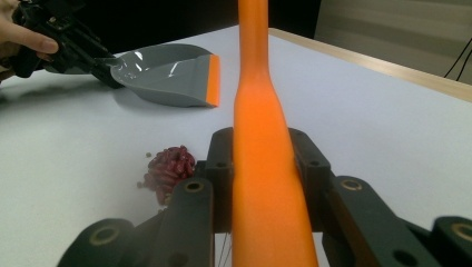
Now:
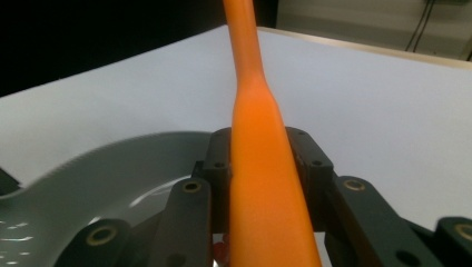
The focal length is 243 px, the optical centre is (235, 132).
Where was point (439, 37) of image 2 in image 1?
out of view
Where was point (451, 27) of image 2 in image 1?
out of view
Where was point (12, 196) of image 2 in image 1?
moved
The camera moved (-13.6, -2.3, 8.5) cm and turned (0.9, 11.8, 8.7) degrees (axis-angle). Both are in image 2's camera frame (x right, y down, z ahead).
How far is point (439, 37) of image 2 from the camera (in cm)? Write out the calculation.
In image 1: out of view, so can't triangulate
Depth ≈ 107.7 cm
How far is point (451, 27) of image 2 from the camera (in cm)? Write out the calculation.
In image 1: out of view, so can't triangulate
Depth ≈ 104.1 cm
